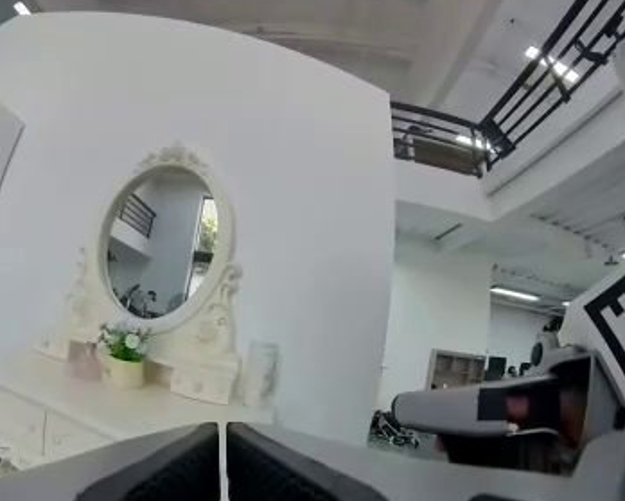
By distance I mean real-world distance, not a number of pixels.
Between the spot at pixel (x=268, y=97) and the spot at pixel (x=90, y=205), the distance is 86.5 cm.
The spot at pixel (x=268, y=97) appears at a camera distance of 108.1 cm.
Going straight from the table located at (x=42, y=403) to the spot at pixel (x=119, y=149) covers 103.1 cm.
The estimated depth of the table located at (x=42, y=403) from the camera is 30.5 cm.
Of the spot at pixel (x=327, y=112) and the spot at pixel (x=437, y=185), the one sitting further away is the spot at pixel (x=437, y=185).
